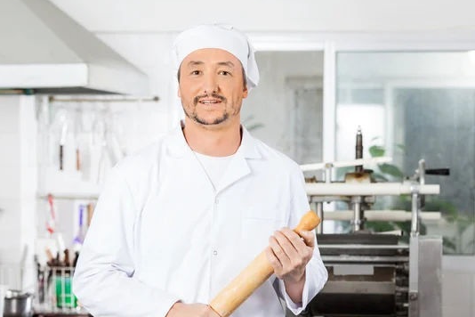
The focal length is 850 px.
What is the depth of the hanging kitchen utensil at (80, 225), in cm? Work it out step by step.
Endpoints: (84, 205), (76, 252)
Actual span ≈ 23.9 cm
Span in the image = sqrt((84 - 76)^2 + (252 - 205)^2) = 48 px
Distance from the camera = focal length * actual span / span in the image = 850 * 23.9 / 48 = 423.2 cm
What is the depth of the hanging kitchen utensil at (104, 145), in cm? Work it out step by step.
Endpoints: (104, 116), (99, 183)
Actual span ≈ 34.0 cm
Span in the image = sqrt((104 - 99)^2 + (183 - 116)^2) = 67 px
Distance from the camera = focal length * actual span / span in the image = 850 * 34.0 / 67 = 431.3 cm
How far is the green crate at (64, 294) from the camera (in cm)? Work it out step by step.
Endpoints: (64, 276), (67, 308)
Actual span ≈ 15.4 cm
Span in the image = sqrt((67 - 64)^2 + (308 - 276)^2) = 32 px
Distance from the camera = focal length * actual span / span in the image = 850 * 15.4 / 32 = 409.1 cm
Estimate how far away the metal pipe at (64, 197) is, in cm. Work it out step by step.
Endpoints: (37, 197), (99, 196)
Actual span ≈ 31.5 cm
Span in the image = sqrt((99 - 37)^2 + (197 - 196)^2) = 62 px
Distance from the camera = focal length * actual span / span in the image = 850 * 31.5 / 62 = 431.9 cm
